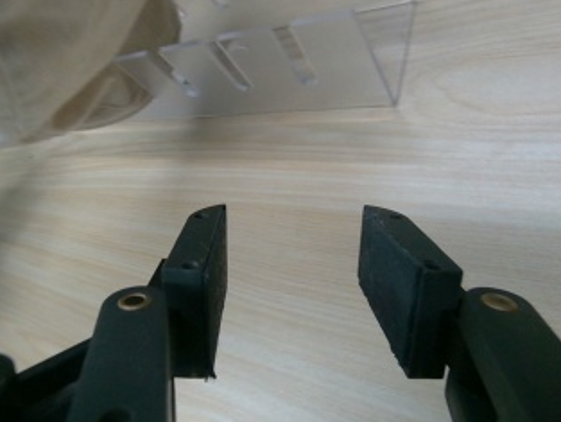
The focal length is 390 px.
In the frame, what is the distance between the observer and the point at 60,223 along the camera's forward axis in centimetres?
32.2

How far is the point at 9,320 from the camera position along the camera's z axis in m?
0.315

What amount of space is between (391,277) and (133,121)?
0.279m

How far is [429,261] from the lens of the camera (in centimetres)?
7.5

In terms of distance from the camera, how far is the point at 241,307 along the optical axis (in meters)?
0.206

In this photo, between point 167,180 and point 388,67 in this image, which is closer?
point 388,67

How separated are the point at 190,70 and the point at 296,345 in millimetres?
151

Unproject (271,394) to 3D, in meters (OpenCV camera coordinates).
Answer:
(-0.004, 0.087, 0.184)

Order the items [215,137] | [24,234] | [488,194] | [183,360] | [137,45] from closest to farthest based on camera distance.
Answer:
[183,360], [488,194], [137,45], [215,137], [24,234]

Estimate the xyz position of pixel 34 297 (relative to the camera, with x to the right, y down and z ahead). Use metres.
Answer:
(-0.201, 0.070, 0.307)

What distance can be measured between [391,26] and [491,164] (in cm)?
9.6

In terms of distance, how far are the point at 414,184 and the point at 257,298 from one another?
96 mm

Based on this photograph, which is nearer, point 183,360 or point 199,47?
point 183,360

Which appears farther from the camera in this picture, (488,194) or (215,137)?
(215,137)

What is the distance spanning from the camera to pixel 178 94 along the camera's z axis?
0.240 meters

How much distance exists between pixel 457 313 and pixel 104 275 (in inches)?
10.04

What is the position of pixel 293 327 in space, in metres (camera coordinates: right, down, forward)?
(0.006, 0.056, 0.188)

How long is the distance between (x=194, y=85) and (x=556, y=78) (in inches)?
6.86

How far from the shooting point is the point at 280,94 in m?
0.213

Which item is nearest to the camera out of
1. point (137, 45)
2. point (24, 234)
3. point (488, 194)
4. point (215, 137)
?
point (488, 194)

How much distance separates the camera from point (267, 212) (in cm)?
21.6

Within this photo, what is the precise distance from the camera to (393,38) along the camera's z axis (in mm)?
209

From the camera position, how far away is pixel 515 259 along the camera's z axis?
0.153 m
